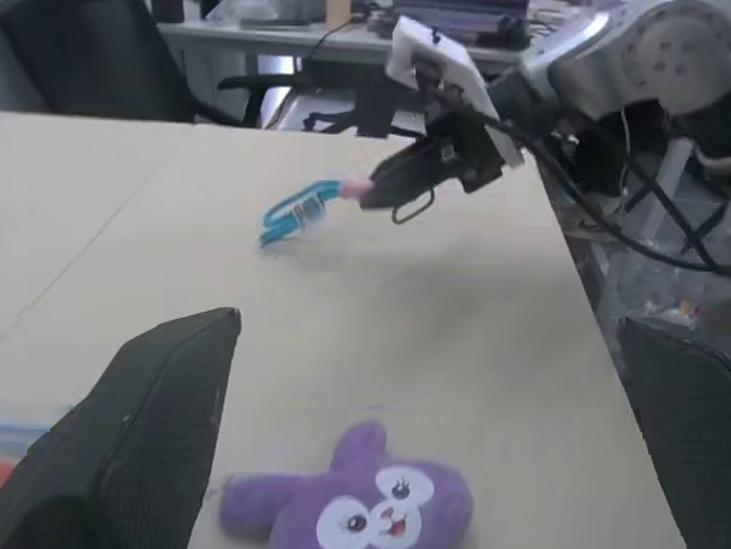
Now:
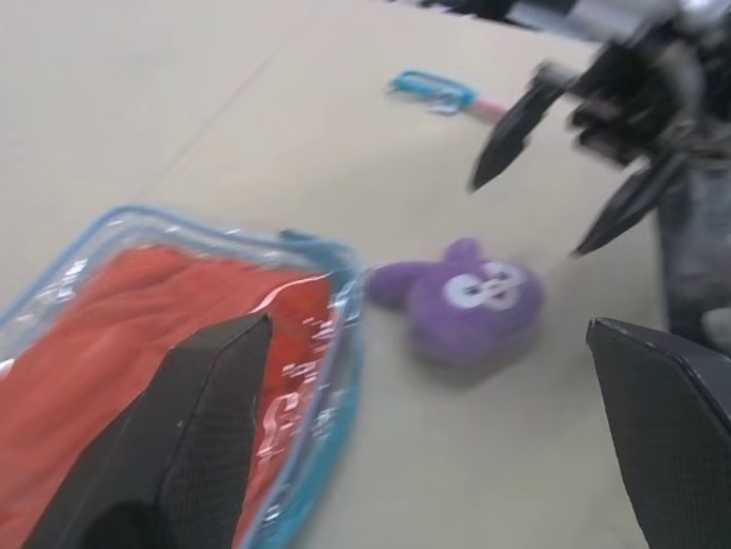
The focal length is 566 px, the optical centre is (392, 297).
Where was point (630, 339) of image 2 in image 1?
on the gripper
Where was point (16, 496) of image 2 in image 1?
out of view
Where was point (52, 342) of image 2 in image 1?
out of view
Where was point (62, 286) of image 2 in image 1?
out of view
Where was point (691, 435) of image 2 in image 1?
on the gripper
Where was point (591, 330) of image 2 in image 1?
on the gripper
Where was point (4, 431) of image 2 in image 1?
out of view
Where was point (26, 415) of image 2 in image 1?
out of view
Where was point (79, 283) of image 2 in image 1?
out of view
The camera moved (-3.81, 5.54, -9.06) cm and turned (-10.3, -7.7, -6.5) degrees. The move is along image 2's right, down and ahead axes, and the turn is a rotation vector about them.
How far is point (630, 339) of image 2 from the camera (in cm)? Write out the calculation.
Same point in image 1: it moves with the camera, so can't triangulate
Depth ~ 8.7 cm
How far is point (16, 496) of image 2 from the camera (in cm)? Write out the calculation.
Same point in image 1: out of view, so can't triangulate
Depth ~ 25.2 cm
